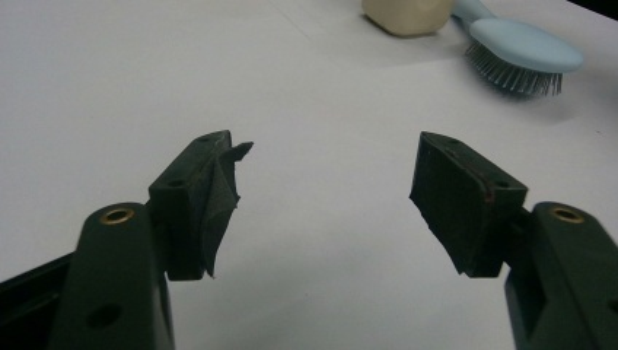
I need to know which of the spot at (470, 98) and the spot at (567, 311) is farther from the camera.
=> The spot at (470, 98)
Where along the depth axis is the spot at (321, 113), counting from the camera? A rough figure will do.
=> About 23 cm
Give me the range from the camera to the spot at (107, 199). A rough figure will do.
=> About 15 cm
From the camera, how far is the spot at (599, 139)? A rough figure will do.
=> About 25 cm
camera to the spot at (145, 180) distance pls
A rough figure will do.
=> About 16 cm
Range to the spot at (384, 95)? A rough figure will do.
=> About 25 cm
